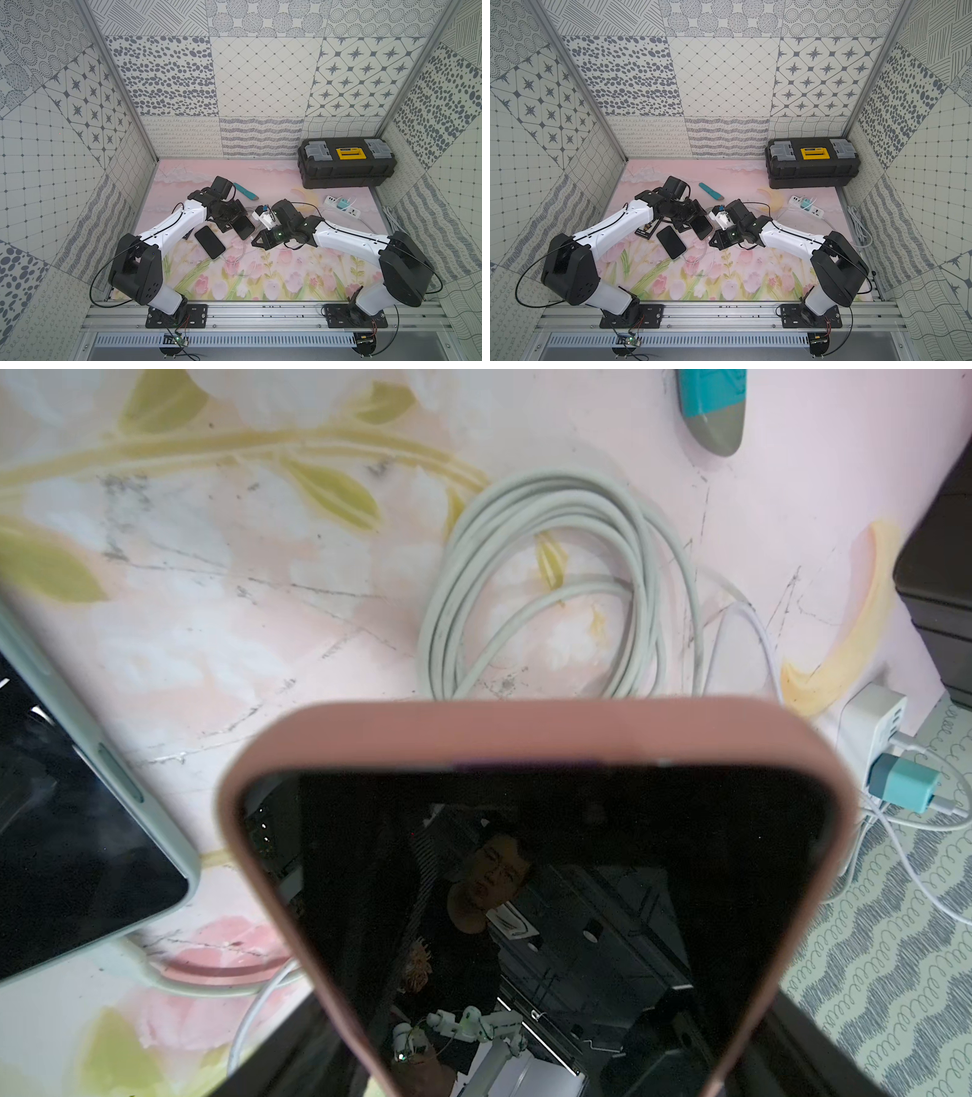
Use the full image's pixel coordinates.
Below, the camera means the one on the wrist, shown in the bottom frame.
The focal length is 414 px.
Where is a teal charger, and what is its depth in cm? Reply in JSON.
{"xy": [903, 782], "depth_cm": 39.8}
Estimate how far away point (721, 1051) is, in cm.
7.6
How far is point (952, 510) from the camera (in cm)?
31.7
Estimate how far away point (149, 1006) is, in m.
0.172
